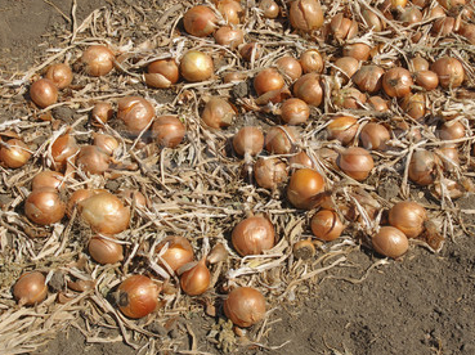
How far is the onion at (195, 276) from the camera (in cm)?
297.5
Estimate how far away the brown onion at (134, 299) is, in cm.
289.3
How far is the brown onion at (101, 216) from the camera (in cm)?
307.6
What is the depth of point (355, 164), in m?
3.37
